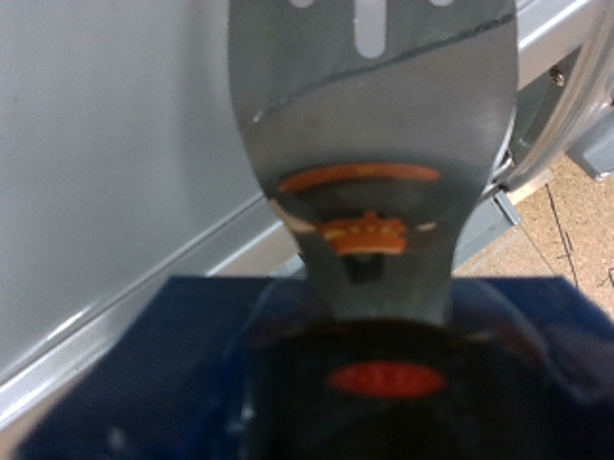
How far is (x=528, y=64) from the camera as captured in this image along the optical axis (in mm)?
176

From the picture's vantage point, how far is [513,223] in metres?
0.337

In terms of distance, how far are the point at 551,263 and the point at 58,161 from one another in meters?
0.338

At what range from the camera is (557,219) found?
1.337ft

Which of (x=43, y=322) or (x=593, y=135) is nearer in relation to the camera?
(x=43, y=322)

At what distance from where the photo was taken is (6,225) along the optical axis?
15.6 centimetres

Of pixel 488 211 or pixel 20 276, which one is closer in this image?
pixel 20 276

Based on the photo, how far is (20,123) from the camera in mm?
159

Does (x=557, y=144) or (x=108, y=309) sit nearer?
(x=108, y=309)

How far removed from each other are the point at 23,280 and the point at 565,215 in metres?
0.355

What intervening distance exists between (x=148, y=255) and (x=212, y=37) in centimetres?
6.2

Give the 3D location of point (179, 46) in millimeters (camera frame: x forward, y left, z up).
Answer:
(162, 38, 50)

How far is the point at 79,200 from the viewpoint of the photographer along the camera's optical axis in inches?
6.17

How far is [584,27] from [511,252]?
24.5 centimetres

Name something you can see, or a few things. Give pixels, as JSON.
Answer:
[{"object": "blue-handled metal spatula", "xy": [375, 135]}]

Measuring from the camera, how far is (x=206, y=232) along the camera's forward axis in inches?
6.17

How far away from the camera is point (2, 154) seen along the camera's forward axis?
15.8 cm

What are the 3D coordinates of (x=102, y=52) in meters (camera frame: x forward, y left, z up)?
(0.162, 0.059, 0.048)
